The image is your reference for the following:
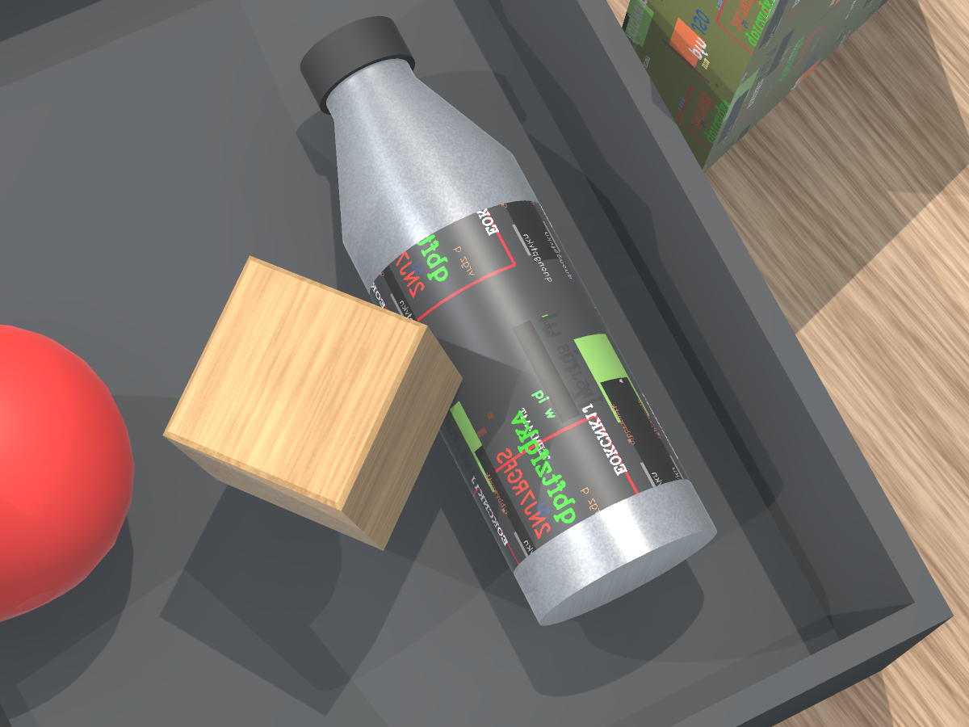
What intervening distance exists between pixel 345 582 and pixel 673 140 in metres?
0.15

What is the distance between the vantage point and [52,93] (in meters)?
0.68

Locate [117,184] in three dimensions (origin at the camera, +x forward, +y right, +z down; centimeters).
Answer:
(67.2, -10.6, -5.2)

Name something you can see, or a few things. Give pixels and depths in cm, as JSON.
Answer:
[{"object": "cube", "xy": [316, 401], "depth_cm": 56.7}]

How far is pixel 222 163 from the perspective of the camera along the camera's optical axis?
26.64 inches

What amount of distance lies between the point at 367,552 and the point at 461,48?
156mm

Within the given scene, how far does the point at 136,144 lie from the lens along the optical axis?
67.6cm

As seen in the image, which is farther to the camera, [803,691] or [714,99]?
[714,99]

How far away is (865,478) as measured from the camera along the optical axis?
587 millimetres

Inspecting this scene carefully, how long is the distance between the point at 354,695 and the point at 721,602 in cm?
10.5

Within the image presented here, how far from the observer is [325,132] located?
2.238 feet

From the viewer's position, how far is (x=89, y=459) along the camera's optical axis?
0.58m

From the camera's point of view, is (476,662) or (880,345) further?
(880,345)

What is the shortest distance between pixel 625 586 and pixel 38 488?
0.16 metres

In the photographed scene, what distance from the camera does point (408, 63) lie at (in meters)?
0.66

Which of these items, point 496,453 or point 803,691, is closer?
point 803,691

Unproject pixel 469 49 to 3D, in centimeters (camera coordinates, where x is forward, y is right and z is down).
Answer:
(69.4, -0.4, -9.3)

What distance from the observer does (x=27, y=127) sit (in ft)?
2.22
